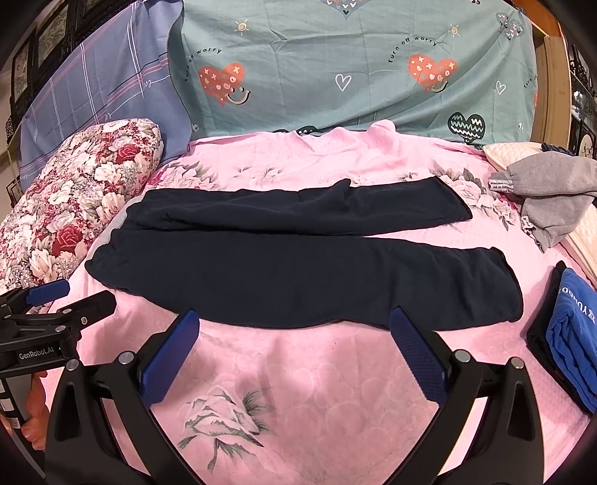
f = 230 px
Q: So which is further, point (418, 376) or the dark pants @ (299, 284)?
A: dark pants @ (299, 284)
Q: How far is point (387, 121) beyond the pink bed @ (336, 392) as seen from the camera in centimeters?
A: 32.7
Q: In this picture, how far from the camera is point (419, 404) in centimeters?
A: 13.7
